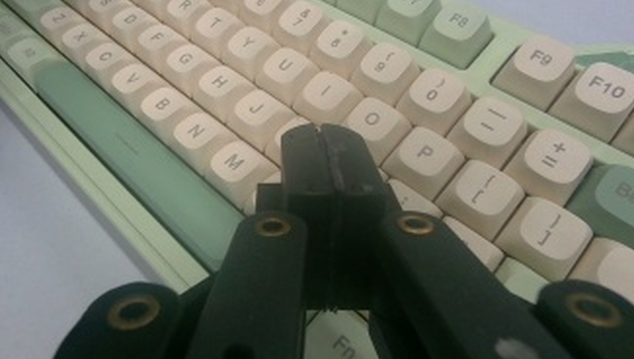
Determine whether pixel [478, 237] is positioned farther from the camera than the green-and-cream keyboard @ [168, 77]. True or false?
False
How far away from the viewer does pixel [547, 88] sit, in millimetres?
130
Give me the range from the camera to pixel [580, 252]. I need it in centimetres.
11.0
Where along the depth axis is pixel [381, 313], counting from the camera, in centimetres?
7.8
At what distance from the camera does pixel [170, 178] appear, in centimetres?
13.1
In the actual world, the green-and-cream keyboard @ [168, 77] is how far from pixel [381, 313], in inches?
4.7
